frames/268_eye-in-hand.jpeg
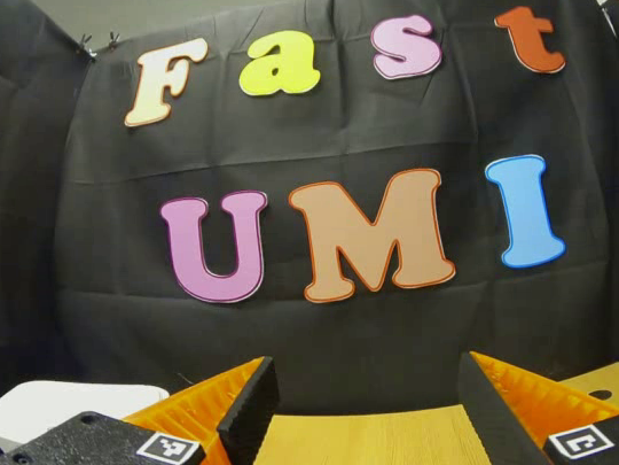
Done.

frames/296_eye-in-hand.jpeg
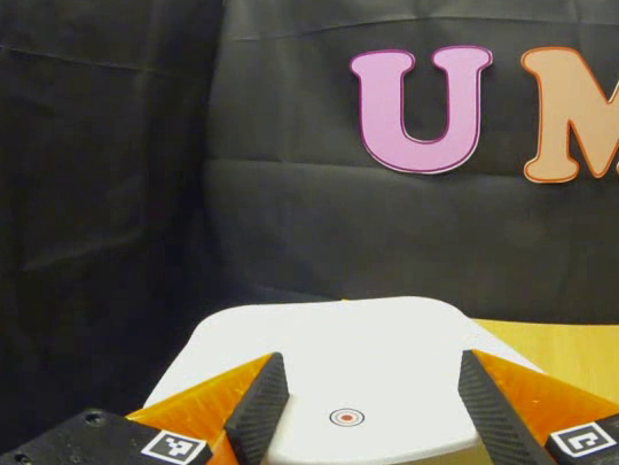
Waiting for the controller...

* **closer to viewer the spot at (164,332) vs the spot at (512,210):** spot at (512,210)
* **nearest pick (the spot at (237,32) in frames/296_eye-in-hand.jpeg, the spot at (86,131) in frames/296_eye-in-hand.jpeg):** spot at (86,131) in frames/296_eye-in-hand.jpeg
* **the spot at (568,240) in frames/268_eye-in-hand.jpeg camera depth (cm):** 67.1
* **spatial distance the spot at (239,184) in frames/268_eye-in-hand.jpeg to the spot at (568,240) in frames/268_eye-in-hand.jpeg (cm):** 79.4
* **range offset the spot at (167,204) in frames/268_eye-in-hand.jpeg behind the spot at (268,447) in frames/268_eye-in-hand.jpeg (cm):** 27.9
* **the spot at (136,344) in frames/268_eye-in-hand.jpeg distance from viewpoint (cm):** 88.4
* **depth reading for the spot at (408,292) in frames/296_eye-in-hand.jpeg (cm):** 83.6
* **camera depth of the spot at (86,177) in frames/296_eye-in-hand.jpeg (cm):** 56.8
